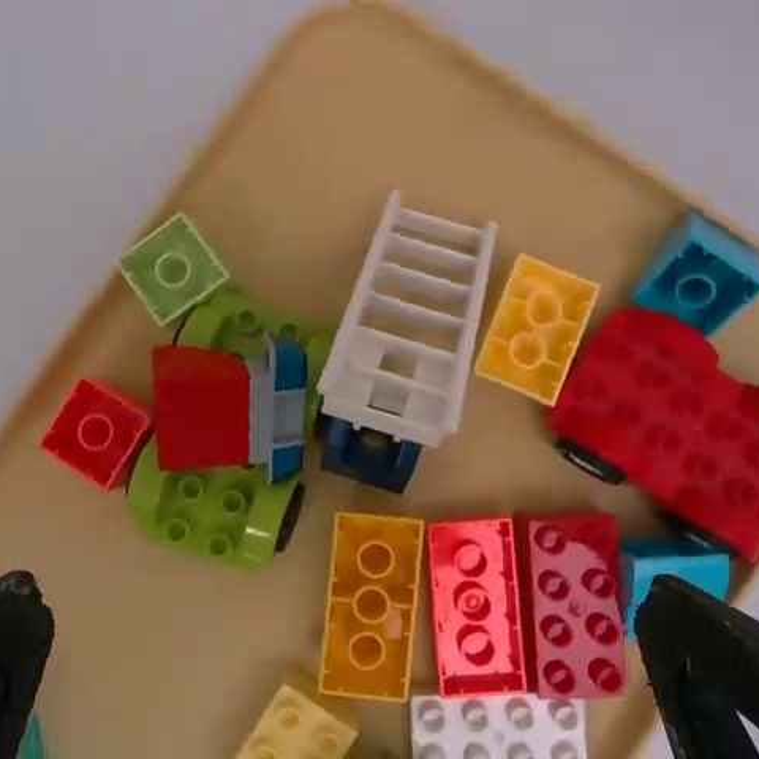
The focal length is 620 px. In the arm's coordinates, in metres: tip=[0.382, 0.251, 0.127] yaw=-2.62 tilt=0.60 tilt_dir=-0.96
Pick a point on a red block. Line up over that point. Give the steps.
Red block: at (475, 607)
Going straight down, the gripper lands at: (361, 529)
Gap right in the image ~ 0.042 m
Gap up in the image ~ -0.030 m
Image right, in the arm's axes = (cos(yaw), sin(yaw)) = (cos(-2.62), sin(-2.62)) = (-0.867, -0.498)
Image up, in the arm's axes = (-sin(yaw), cos(yaw)) = (0.498, -0.867)
Move = gap right * image right + gap up * image up = 0.042 * (-0.867, -0.498) + (-0.030) * (0.498, -0.867) = (-0.051, 0.005) m
Target = tip + move = (0.382, 0.251) + (-0.051, 0.005) = (0.331, 0.256) m
Distance to move = sqrt((-0.051)**2 + 0.005**2) = 0.051 m
Lined up before the move (within 0.02 m)? 0.051 >= 0.02, so no
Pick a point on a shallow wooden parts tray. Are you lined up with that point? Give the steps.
Shallow wooden parts tray: at (340, 119)
Going straight down, the gripper lands at: (361, 529)
Gap right in the image ~ -0.007 m
Gap up in the image ~ 0.166 m
Image right, in the arm's axes = (cos(yaw), sin(yaw)) = (cos(-2.62), sin(-2.62)) = (-0.867, -0.498)
Image up, in the arm's axes = (-sin(yaw), cos(yaw)) = (0.498, -0.867)
Move = gap right * image right + gap up * image up = -0.007 * (-0.867, -0.498) + 0.166 * (0.498, -0.867) = (0.089, -0.140) m
Target = tip + move = (0.382, 0.251) + (0.089, -0.140) = (0.471, 0.111) m
Distance to move = sqrt(0.089**2 + (-0.140)**2) = 0.166 m
Lined up (within 0.02 m)? 0.166 >= 0.02, so no
